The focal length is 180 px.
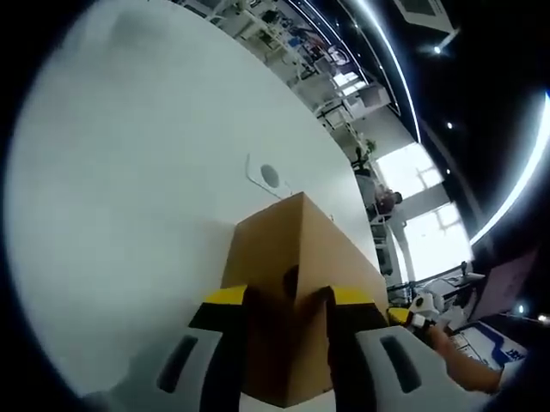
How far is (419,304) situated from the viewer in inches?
11.26

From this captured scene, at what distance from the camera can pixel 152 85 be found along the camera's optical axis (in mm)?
158

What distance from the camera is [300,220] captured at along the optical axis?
0.132 meters

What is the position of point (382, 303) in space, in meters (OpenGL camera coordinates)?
(0.162, -0.154, -0.240)

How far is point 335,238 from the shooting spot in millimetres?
164

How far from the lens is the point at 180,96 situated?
0.197 meters

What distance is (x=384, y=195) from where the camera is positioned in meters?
3.027

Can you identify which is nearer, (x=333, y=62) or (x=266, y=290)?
(x=266, y=290)

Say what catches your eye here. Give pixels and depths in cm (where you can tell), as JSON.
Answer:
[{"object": "brown cardboard shoe box", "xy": [296, 245], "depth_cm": 12.0}, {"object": "white table", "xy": [129, 172]}]

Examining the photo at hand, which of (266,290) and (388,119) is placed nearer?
(266,290)

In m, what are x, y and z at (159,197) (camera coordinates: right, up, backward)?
(-0.119, 0.012, -0.144)

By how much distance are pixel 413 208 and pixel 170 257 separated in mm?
5679

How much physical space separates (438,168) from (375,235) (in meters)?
4.265

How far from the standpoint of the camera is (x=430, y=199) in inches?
159.10

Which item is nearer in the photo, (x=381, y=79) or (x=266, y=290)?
(x=266, y=290)

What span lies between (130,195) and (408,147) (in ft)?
21.915

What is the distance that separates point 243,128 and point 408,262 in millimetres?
5211

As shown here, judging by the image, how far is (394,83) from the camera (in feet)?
12.099
